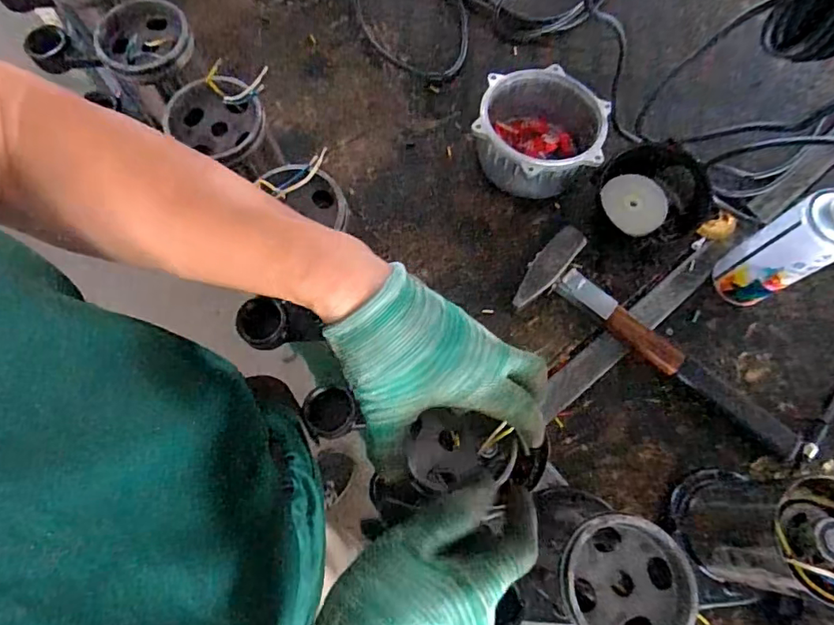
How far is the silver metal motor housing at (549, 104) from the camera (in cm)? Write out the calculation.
Edge pixels: (470, 130), (608, 130)
Real size ≈ 17.3 cm
Size in the image = 608 − 470 = 138 px
Focal length ≈ 530 px
Distance = focal length × real size ÷ size in the image = 530 × 17.3 ÷ 138 = 66.4 cm
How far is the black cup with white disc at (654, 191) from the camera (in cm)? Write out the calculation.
Edge pixels: (596, 196), (712, 196)
Real size ≈ 14.3 cm
Size in the image = 712 − 596 = 116 px
Distance = focal length × real size ÷ size in the image = 530 × 14.3 ÷ 116 = 65.3 cm
